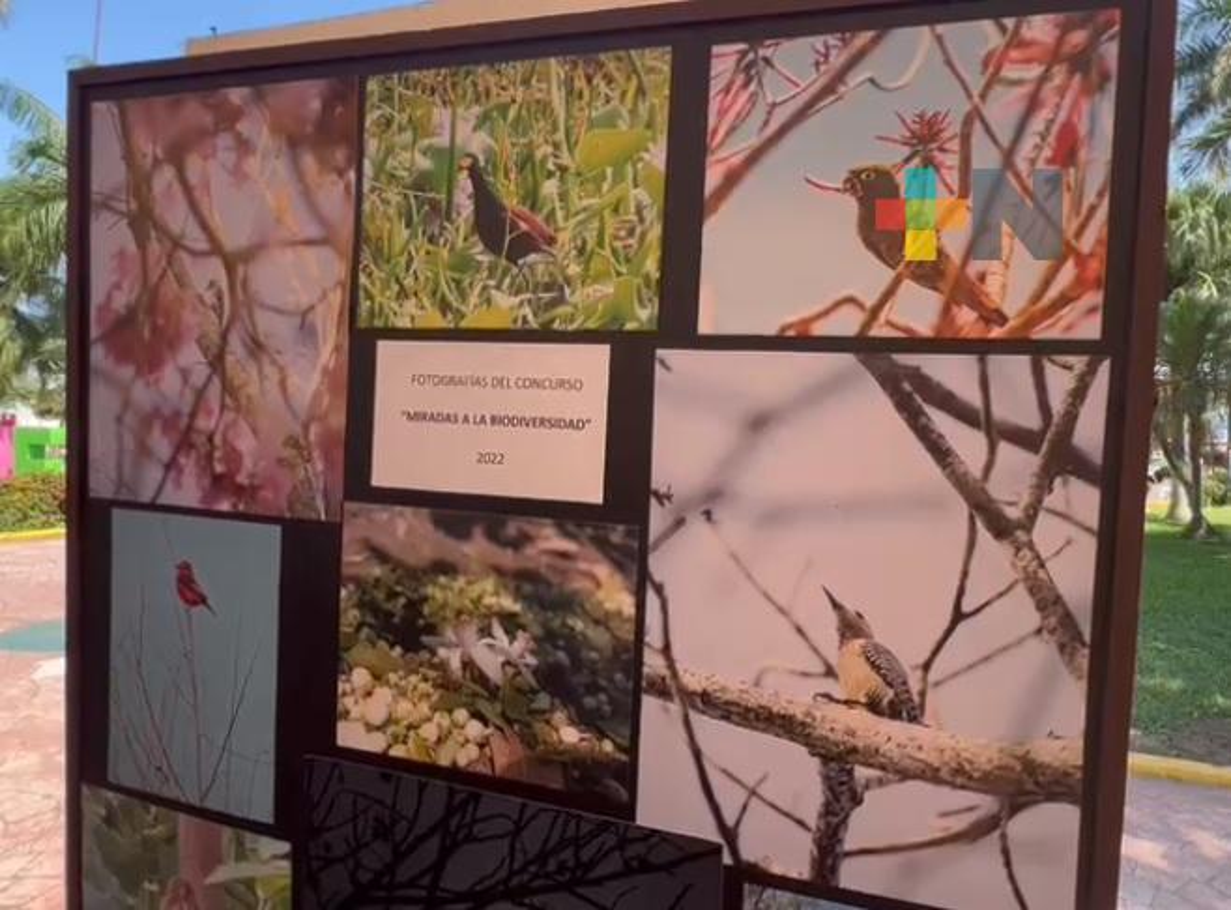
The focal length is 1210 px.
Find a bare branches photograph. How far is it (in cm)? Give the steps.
Location: (221, 296)
Opposite edges: (214, 506), (229, 90)
Span in the image = sqrt((229 - 214)^2 + (506 - 90)^2) = 416 px
Physical span: about 54.2 cm
Distance from the camera = focal length * physical span / span in the image = 1210 * 54.2 / 416 = 157.6 cm
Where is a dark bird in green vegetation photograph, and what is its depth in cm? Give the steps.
Location: (517, 195)
Opposite edges: (363, 248), (663, 143)
Span in the image = sqrt((663 - 363)^2 + (248 - 143)^2) = 318 px
Physical span: about 37.0 cm
Distance from the camera = focal length * physical span / span in the image = 1210 * 37.0 / 318 = 140.8 cm
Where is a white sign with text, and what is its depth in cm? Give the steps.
Location: (491, 418)
Opposite edges: (375, 412), (605, 425)
Span in the image = sqrt((605 - 375)^2 + (425 - 412)^2) = 230 px
Physical span: about 27.2 cm
Distance from the camera = focal length * physical span / span in the image = 1210 * 27.2 / 230 = 143.1 cm
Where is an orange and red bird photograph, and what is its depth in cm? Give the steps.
Location: (891, 145)
Opposite edges: (704, 216), (1112, 148)
Span in the image = sqrt((1112 - 704)^2 + (216 - 148)^2) = 414 px
Physical span: about 43.1 cm
Distance from the camera = focal length * physical span / span in the image = 1210 * 43.1 / 414 = 126.0 cm
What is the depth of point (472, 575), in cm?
144.2
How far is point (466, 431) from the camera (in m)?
1.442
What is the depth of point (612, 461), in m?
1.374
